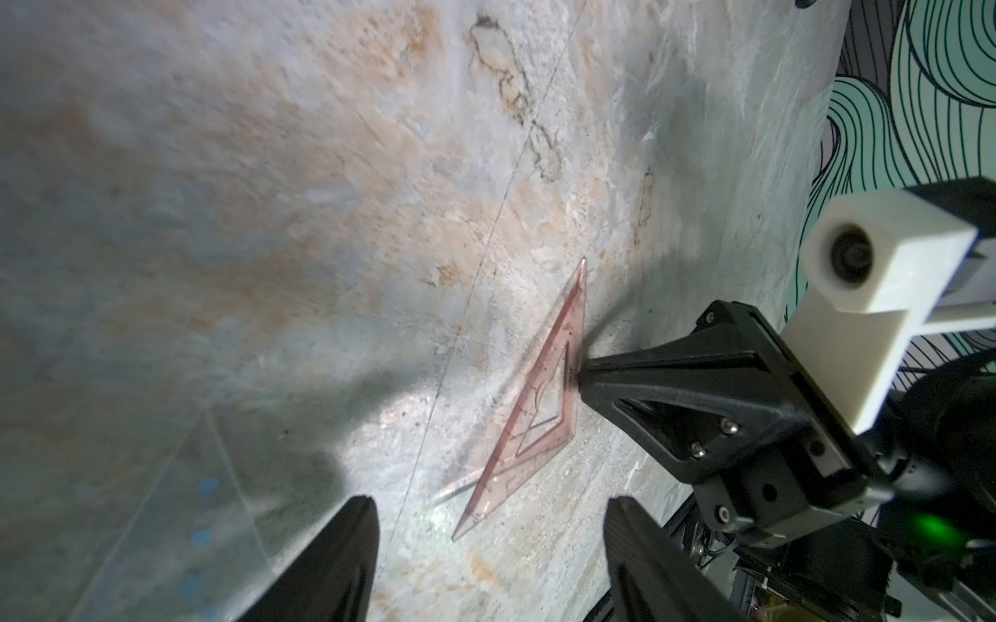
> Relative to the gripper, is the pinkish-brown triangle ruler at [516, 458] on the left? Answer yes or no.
no
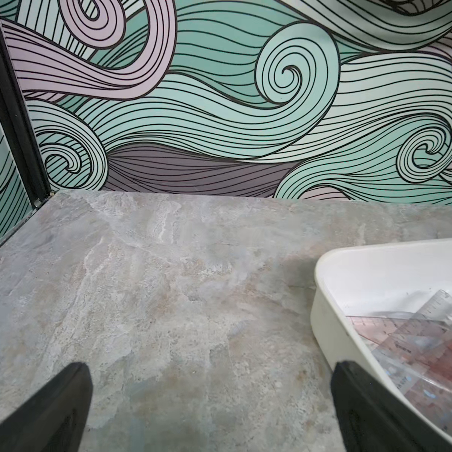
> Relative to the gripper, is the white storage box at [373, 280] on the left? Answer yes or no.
no
